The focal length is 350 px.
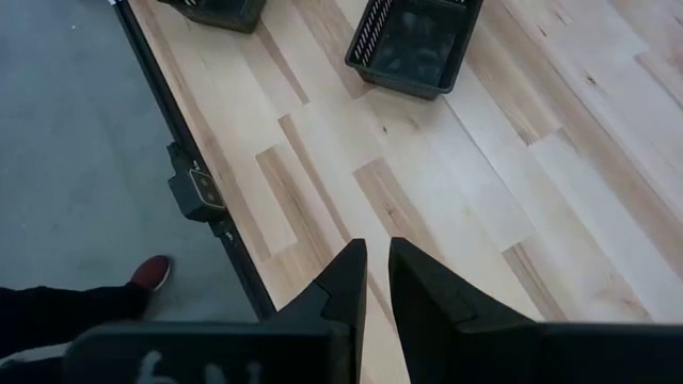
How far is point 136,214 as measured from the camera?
4.350ft

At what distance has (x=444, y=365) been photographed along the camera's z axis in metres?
0.06

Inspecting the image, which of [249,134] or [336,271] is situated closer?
[336,271]

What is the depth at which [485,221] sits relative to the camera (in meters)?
0.36

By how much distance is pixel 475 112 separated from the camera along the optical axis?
38.2 centimetres

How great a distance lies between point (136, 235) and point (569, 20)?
143.8 cm

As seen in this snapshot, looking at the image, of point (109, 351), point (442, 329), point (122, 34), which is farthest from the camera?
point (122, 34)

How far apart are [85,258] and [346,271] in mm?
1598

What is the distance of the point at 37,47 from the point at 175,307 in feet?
4.37

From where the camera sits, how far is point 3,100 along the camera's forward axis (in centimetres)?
149.3

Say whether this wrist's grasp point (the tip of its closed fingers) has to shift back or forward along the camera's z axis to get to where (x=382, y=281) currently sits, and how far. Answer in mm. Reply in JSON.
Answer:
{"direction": "forward", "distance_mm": 248}

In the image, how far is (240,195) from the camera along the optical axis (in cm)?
39.1

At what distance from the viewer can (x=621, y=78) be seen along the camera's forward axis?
373 millimetres

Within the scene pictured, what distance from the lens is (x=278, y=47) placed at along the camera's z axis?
422 millimetres

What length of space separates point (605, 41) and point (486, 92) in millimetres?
145

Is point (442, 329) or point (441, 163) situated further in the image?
point (441, 163)

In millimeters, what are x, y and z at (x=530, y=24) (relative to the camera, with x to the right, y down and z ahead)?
(213, -196, 395)

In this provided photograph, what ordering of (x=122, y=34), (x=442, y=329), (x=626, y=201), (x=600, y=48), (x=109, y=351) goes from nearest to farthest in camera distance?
1. (x=109, y=351)
2. (x=442, y=329)
3. (x=626, y=201)
4. (x=600, y=48)
5. (x=122, y=34)

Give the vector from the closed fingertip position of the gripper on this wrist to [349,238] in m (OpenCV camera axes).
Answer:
(-0.006, 0.028, 0.260)

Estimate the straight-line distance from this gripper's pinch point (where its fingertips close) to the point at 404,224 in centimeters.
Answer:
26.2

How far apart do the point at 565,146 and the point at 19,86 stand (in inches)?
80.45

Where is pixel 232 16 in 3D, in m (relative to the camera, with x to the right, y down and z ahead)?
(-0.130, -0.204, 0.396)

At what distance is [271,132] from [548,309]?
0.34 metres

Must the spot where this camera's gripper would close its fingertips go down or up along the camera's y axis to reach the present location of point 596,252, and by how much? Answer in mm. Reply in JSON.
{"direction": "down", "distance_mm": 39}

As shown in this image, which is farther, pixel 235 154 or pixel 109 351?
pixel 235 154

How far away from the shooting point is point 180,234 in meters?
1.29

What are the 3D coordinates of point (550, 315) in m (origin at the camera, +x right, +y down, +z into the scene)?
(0.199, 0.118, 0.335)
